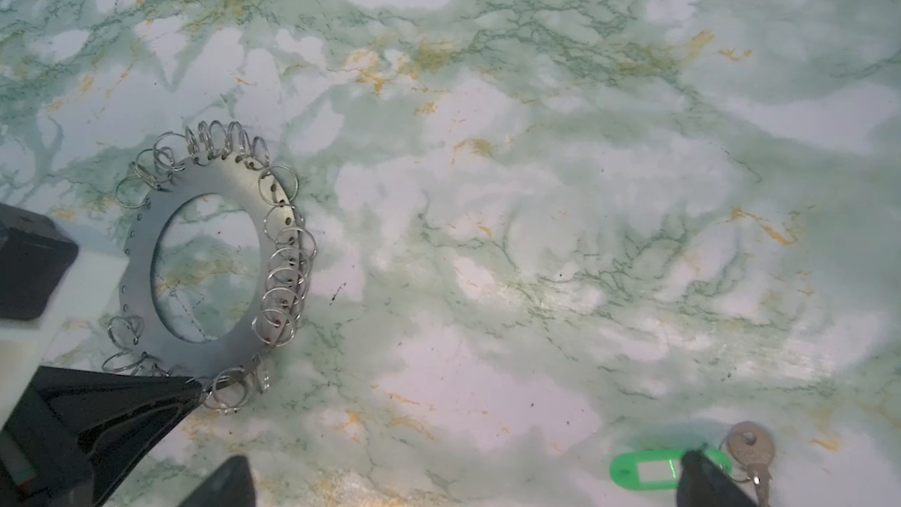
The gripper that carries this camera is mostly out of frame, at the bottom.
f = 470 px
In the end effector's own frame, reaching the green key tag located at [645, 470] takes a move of 81 mm to the right, 95 mm down and 74 mm forward.
